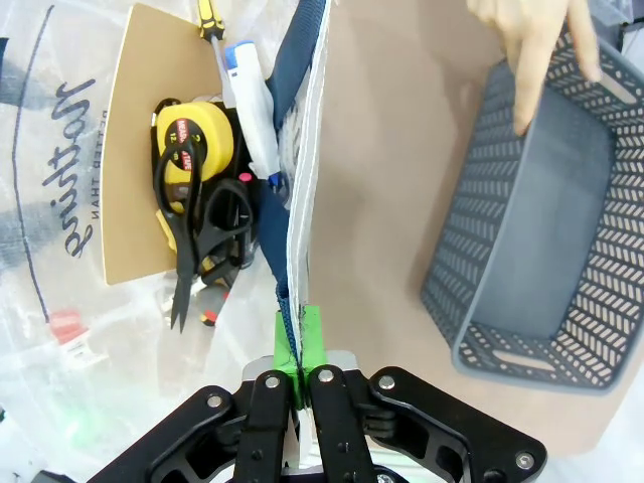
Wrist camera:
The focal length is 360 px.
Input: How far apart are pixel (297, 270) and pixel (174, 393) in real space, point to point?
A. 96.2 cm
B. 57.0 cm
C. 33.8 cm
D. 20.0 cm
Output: C
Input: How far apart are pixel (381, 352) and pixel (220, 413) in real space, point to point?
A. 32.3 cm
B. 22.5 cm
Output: A
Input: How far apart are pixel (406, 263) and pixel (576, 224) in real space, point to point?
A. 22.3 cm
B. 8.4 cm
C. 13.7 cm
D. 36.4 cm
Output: A
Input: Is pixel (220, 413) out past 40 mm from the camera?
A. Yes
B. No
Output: A
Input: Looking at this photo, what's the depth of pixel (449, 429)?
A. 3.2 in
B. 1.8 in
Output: A
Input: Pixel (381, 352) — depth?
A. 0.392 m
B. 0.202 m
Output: A
